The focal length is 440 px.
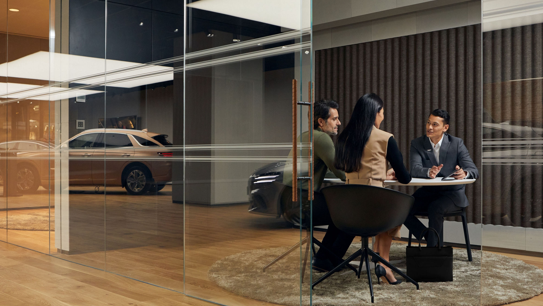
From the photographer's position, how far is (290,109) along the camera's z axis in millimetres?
2599

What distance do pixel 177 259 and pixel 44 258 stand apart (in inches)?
69.0

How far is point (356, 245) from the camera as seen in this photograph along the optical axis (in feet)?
16.3

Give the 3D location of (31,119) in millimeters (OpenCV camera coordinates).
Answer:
(-2935, -405, 5420)

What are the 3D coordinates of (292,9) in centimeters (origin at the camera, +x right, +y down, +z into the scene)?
(12, -85, 262)

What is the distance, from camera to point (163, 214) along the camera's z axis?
373 cm

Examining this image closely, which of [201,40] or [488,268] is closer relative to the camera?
[488,268]

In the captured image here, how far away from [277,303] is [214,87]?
4.84 ft

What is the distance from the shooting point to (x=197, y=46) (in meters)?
3.14

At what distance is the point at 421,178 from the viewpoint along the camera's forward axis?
3847 millimetres

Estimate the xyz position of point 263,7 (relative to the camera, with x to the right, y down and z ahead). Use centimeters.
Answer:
(-5, -90, 276)

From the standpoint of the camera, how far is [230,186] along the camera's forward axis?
2.95m

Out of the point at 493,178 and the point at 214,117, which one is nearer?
the point at 493,178

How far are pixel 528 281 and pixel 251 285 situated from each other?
1.65 m

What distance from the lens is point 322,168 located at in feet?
10.9

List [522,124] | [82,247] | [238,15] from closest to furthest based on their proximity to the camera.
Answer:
[522,124] → [238,15] → [82,247]

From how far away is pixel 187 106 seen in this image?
3.22 metres

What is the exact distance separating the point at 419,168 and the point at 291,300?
6.49 ft

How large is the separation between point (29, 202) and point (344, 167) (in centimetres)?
405

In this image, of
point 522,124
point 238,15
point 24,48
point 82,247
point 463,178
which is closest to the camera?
point 522,124

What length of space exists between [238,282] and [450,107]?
3.61 meters

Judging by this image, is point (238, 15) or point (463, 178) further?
point (463, 178)

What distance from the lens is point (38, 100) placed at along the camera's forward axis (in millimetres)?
5345
